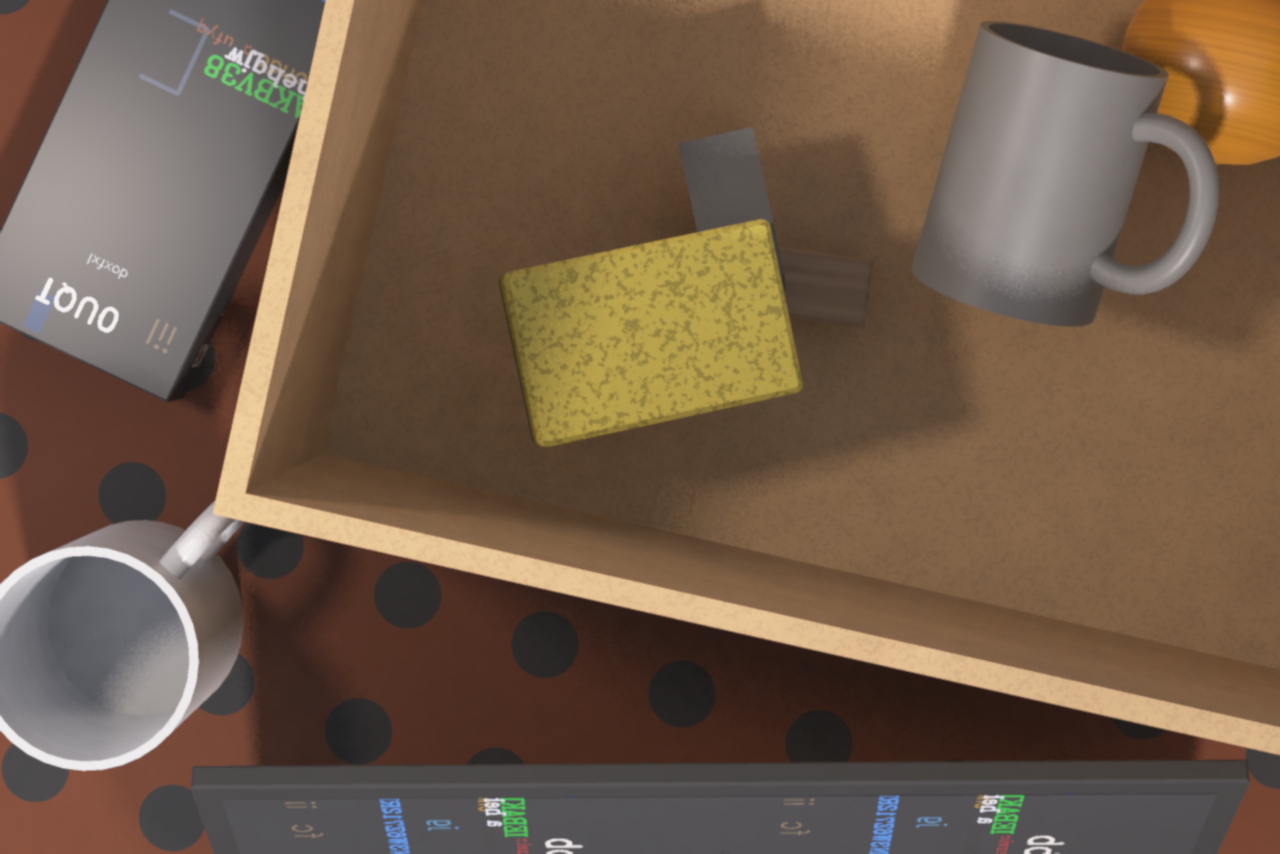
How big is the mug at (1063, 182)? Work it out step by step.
Real size ≈ 9.7 cm
Edges: (945, 149), (1213, 224)
Apparent size = √((1213 - 945)² + (224 - 149)²) = 278 px
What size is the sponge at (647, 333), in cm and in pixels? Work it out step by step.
Real size ≈ 9.6 cm
Edges: (516, 361), (785, 305)
Apparent size = √((785 - 516)² + (361 - 305)²) = 275 px
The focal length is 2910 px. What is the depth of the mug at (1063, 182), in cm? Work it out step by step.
Depth = focal length × real size / apparent size = 2910 × 9.7 / 278 = 101.5 cm
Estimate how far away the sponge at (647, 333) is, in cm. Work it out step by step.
Depth = focal length × real size / apparent size = 2910 × 9.6 / 275 = 101.6 cm
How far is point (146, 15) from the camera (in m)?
1.05
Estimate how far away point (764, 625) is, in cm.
88.4
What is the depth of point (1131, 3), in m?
1.09
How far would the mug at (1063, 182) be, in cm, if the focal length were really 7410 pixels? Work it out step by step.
Depth = focal length × real size / apparent size = 7410 × 9.7 / 278 = 258.6 cm
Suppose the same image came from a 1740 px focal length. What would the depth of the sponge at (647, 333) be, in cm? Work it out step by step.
Depth = focal length × real size / apparent size = 1740 × 9.6 / 275 = 60.7 cm
